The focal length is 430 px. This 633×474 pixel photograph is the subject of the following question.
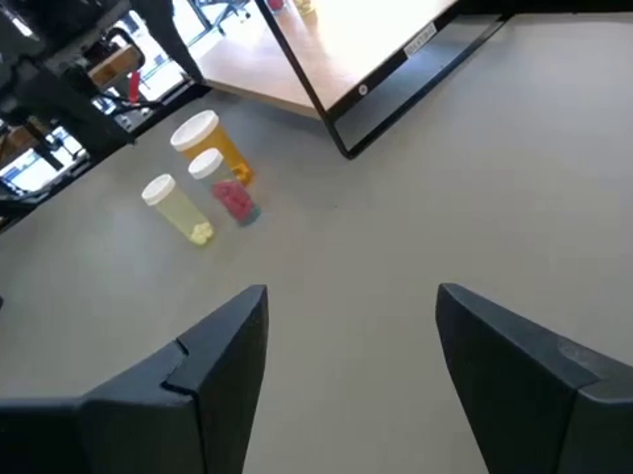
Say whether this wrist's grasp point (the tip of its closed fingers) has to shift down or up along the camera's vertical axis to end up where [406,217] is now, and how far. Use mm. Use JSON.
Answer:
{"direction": "up", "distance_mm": 30}

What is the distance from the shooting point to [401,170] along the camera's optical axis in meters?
0.278

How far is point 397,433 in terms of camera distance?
16.8cm

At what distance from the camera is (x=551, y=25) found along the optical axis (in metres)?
0.301

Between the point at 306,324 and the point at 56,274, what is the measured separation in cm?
30.4

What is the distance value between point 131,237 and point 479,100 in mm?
310

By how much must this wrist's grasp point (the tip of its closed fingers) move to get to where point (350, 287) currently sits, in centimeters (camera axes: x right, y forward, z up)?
(0.4, 12.5, -0.8)

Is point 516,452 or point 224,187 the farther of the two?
point 224,187

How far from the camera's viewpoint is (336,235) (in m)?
0.268

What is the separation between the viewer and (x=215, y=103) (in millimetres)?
542

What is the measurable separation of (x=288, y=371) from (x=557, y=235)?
14.0cm

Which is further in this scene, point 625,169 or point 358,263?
point 358,263

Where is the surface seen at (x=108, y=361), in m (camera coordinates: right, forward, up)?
(-0.139, 0.297, -0.083)

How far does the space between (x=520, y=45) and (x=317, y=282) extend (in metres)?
0.222

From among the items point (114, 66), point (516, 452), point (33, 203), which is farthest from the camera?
point (114, 66)

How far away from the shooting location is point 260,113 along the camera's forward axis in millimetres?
452

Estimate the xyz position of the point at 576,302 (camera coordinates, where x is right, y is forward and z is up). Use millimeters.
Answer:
(101, 166, -25)

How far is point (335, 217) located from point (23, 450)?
24.7cm

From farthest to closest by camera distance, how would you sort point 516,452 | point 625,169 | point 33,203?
point 33,203 > point 625,169 > point 516,452

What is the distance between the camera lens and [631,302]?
15.6 cm

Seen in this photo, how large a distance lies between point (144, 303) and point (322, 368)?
171 mm

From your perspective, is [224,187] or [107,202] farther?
[107,202]

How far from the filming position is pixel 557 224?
19.4cm

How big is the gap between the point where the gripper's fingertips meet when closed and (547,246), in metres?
0.120

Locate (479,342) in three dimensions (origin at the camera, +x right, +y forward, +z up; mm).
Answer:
(32, 86, -21)

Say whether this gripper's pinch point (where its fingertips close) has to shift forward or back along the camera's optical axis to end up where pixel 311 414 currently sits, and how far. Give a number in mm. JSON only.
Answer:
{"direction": "forward", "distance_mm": 86}

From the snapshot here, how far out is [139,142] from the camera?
566 mm
